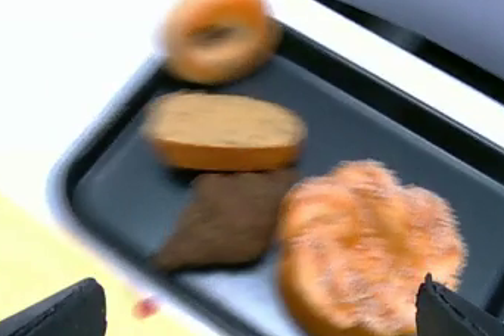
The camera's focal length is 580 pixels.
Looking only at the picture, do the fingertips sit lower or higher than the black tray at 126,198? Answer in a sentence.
In the picture, the fingertips appear lower than the black tray at 126,198.
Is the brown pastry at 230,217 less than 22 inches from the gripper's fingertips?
yep
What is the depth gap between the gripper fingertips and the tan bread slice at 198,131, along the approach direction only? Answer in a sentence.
The approach-axis offset between the TCP and the tan bread slice at 198,131 is 10.2 inches.
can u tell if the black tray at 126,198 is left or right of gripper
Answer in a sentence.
Relative to my fingers, the black tray is on my left.
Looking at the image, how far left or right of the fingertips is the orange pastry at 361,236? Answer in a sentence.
Compared with the fingertips, the orange pastry at 361,236 sits off to the side by 2.1 inches right.
